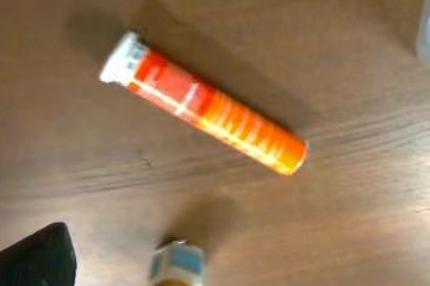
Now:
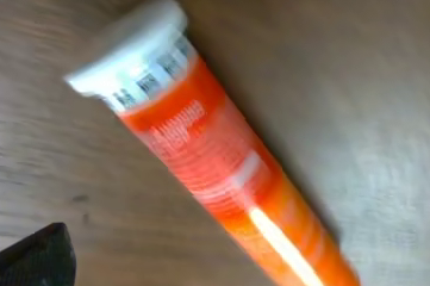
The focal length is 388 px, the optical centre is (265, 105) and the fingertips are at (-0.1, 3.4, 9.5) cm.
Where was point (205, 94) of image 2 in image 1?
[156, 62]
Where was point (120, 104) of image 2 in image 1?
[124, 80]
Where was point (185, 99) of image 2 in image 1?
[148, 67]
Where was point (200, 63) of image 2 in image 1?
[149, 50]
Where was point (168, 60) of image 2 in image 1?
[133, 53]
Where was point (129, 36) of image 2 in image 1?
[113, 49]
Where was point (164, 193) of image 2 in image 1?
[179, 134]
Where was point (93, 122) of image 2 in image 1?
[122, 101]
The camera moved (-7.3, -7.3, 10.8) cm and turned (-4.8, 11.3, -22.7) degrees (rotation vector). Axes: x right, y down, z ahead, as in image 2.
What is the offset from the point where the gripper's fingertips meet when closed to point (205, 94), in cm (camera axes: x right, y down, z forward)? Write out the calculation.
In image 1: (156, 62)
Lens distortion: small
Corrected for the turn = (156, 62) rotated by (4.8, -11.3, 22.7) degrees = (102, -34)
Disparity in y = -34 - 94 = -128 px
Pixels from centre = -34 - 105 = -139 px
Depth = (focal length × move down - pixels from centre × move ahead) / disparity = (388 × (-7.3) - (-139) × 10.8) / (-128) = (-2832.4 - (-1501.2)) / (-128) = -1331.2 / (-128) = 10.4 cm
Right of the camera = (x - centre x) × depth / focal length = (205 - 265) × 10.4 / 388 = -1.6 cm
Down from the camera = (y - centre y) × depth / focal length = (94 - 105) × 10.4 / 388 = -0.3 cm
From the fingertips = (right, down, depth) - fingertips = (-1.6, -0.3, 10.4) - (-0.1, 3.4, 9.5) = (-1.5, -3.7, 0.9) cm
Between the fingers? no
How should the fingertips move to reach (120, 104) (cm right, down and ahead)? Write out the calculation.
In image 1: (124, 80)
Lens distortion: small
Corrected for the turn = (124, 80) rotated by (4.8, -11.3, 22.7) degrees = (59, -31)
Disparity in y = -31 - 104 = -135 px
Pixels from centre = -31 - 105 = -136 px
Depth = (focal length × move down - pixels from centre × move ahead) / disparity = (388 × (-7.3) - (-136) × 10.8) / (-135) = (-2832.4 - (-1468.8)) / (-135) = -1363.6 / (-135) = 10.1 cm
Right of the camera = (x - centre x) × depth / focal length = (120 - 265) × 10.1 / 388 = -3.8 cm
Down from the camera = (y - centre y) × depth / focal length = (104 - 105) × 10.1 / 388 = 0.0 cm
From the fingertips = (right, down, depth) - fingertips = (-3.8, 0.0, 10.1) - (-0.1, 3.4, 9.5) = (-3.7, -3.4, 0.6) cm
Between the fingers? no
